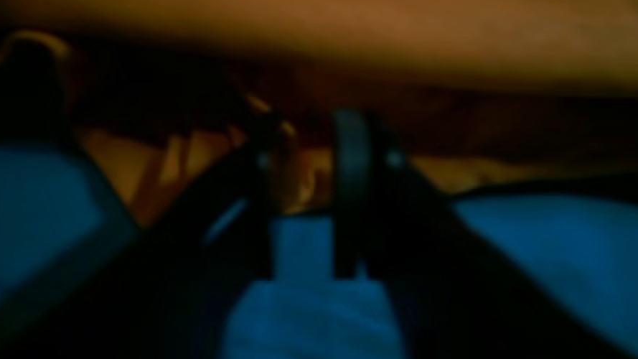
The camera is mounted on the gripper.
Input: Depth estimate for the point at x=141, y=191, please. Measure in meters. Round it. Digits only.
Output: 0.14
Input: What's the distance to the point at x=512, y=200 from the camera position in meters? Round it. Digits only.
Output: 0.15
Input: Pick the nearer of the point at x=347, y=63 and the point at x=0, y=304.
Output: point at x=347, y=63
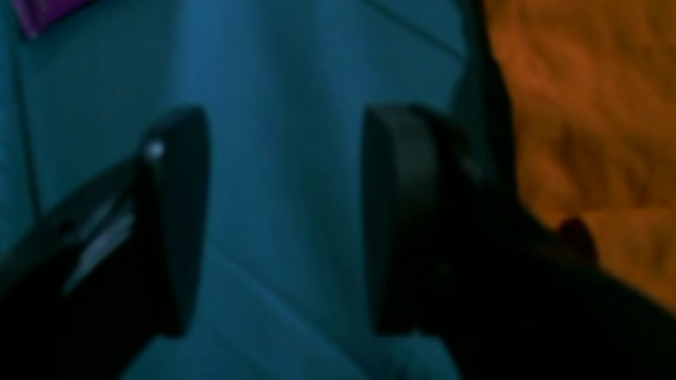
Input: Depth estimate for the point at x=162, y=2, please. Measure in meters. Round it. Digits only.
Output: 0.26
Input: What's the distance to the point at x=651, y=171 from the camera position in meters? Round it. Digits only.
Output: 0.24
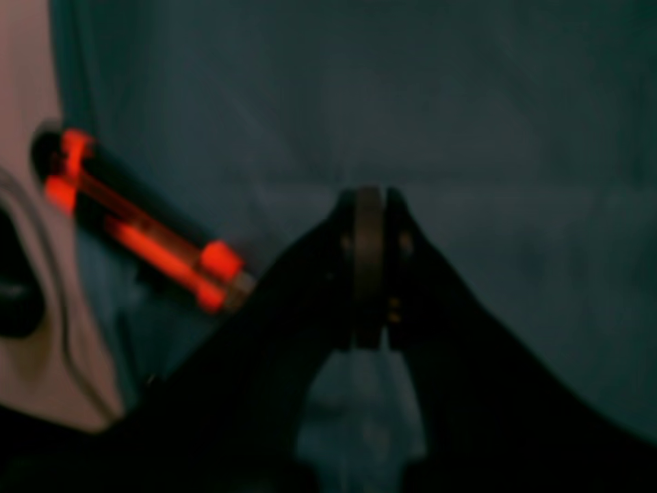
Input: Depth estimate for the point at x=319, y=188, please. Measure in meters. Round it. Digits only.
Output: 0.18
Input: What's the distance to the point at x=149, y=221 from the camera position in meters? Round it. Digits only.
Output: 0.21
